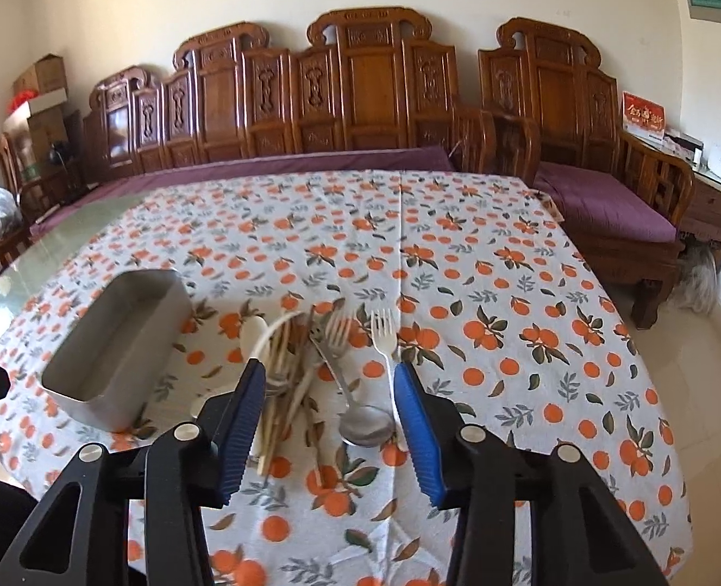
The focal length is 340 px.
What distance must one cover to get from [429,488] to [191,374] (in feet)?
1.012

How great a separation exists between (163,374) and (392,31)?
1.426m

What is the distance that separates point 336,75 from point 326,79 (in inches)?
1.78

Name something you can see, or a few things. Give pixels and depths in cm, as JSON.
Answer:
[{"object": "white plastic fork", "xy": [386, 343], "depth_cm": 34.0}, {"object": "steel spoon", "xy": [364, 425], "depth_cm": 25.6}, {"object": "orange-print tablecloth", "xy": [520, 353], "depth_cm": 31.6}]

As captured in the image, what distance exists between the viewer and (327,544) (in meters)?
0.186

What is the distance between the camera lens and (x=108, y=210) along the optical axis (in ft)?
2.423

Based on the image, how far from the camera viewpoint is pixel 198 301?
0.403m

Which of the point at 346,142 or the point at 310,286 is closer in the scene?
the point at 310,286

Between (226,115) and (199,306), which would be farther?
(226,115)

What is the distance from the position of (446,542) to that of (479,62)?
1.516 m

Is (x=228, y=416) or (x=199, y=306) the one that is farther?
(x=199, y=306)

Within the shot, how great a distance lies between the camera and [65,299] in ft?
1.367

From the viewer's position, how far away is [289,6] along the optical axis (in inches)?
41.24

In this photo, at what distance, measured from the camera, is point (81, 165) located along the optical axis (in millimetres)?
1415

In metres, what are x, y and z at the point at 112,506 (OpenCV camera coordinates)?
(-0.054, 0.049, 0.048)

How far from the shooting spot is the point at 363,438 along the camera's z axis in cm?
24.4

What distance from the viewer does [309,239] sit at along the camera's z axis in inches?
20.07

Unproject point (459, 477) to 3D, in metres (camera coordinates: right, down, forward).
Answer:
(0.024, 0.042, 0.067)
